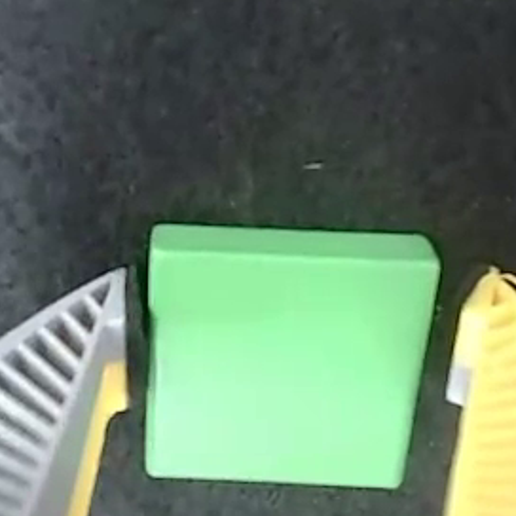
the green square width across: 3.3 centimeters.
